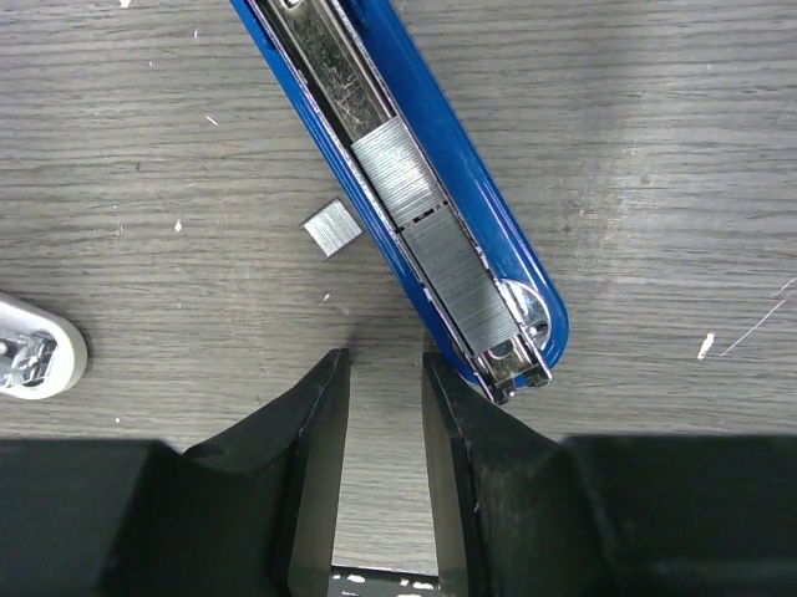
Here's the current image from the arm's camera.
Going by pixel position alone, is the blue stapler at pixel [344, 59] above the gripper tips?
yes
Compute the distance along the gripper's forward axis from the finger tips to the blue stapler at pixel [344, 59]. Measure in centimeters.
2.3
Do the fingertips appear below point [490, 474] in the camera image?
no
